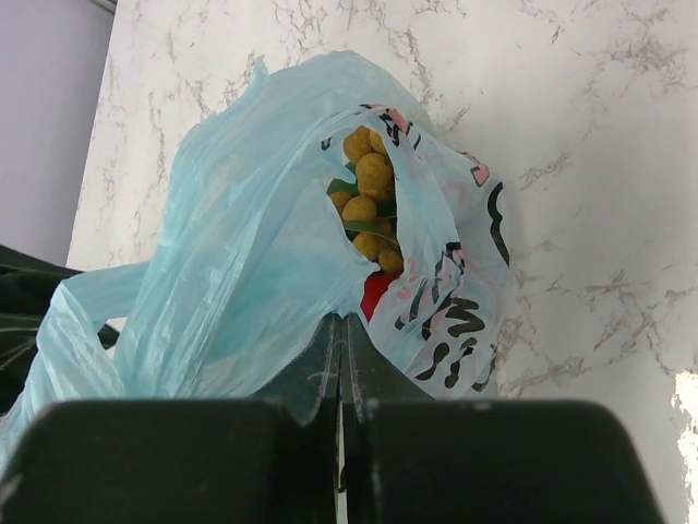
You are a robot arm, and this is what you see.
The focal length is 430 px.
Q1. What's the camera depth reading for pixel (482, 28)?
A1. Roughly 35.5 cm

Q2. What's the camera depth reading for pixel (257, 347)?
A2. Roughly 14.7 cm

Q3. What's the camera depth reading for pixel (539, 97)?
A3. Roughly 31.9 cm

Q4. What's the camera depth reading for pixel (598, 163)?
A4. Roughly 28.9 cm

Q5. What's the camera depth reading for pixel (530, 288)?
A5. Roughly 30.3 cm

